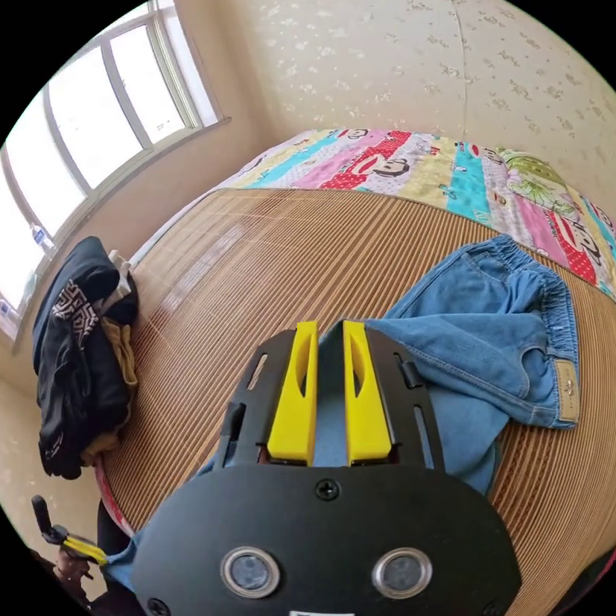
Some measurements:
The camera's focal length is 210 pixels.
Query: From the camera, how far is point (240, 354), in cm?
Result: About 29 cm.
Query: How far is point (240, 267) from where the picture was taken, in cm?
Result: Roughly 41 cm.
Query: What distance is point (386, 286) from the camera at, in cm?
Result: Close to 29 cm.
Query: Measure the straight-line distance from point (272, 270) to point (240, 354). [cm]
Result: Around 16 cm.
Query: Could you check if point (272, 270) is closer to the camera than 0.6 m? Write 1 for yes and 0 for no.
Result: 1
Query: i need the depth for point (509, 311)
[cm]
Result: 20 cm or so.
